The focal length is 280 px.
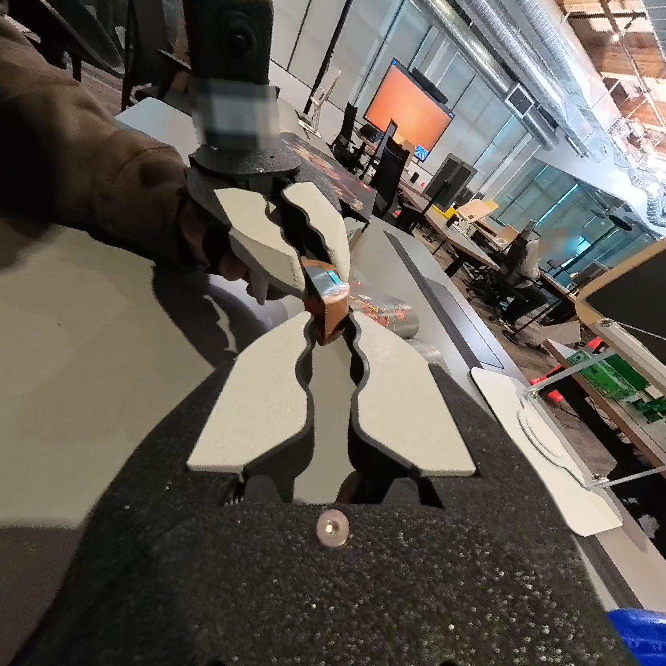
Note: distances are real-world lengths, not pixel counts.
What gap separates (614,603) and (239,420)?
0.418 m

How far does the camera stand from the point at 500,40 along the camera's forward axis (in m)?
3.951

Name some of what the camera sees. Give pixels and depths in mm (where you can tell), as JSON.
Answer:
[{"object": "shiny printed bag", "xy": [389, 317], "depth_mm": 355}, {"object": "dark printed box", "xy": [335, 187]}]

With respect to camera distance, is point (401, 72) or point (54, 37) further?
point (401, 72)

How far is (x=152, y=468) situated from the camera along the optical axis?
0.062 metres

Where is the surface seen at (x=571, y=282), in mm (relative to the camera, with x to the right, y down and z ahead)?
(2899, -617, 3392)

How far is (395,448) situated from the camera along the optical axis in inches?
2.69

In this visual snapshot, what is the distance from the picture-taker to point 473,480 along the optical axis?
6.2 cm

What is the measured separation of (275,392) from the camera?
83 millimetres

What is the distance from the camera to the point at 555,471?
0.364 metres

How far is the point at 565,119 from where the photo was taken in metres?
4.712

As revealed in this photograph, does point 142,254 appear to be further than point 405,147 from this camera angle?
No

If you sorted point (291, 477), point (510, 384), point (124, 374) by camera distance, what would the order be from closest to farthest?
point (291, 477) < point (124, 374) < point (510, 384)

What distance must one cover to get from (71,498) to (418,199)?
3177 mm

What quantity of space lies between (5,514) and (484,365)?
55.2 cm

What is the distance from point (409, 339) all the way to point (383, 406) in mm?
315

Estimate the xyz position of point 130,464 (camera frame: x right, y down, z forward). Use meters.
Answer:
(-0.046, 0.030, 0.063)

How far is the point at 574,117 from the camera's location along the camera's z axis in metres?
4.649
